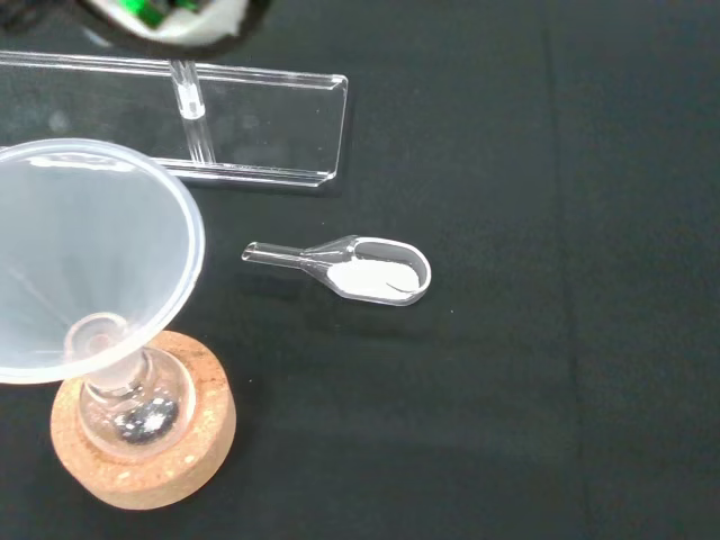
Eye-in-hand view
- Tell me the distance from the viewpoint to the point at [411, 35]. In millimetres, please.
- 523mm.
- Tell me the distance from the viewpoint to the point at [200, 356]. In millimetres, please.
- 331mm.
- Tell me the distance from the viewpoint to the point at [99, 126]. In millimetres, please.
- 456mm.
- Tell me the distance from the viewpoint to the point at [414, 43]. In millimetres, please.
- 518mm.
